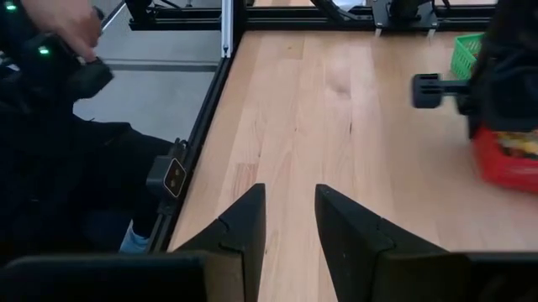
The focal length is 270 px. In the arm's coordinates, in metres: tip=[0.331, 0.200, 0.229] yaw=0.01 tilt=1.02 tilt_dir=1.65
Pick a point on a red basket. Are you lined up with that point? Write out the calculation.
Red basket: pixel (510, 171)
Spot straight below the gripper: (301, 300)
Offset right in the picture ≈ 0.263 m
Offset up in the picture ≈ 0.130 m
Picture right, in the arm's axes = (cos(yaw), sin(yaw)) = (cos(0.01), sin(0.01)) = (1.000, 0.010)
Picture up, in the arm's axes = (-sin(yaw), cos(yaw)) = (-0.010, 1.000)
Move = offset right × picture right + offset up × picture up = 0.263 × (1.000, 0.010) + 0.130 × (-0.010, 1.000) = (0.262, 0.133) m
Target = tip + move = (0.331, 0.200) + (0.262, 0.133) = (0.593, 0.333) m
Distance to move = √(0.262² + 0.133²) = 0.294 m
Lined up (within 0.02 m)? 0.294 ≥ 0.02, so no
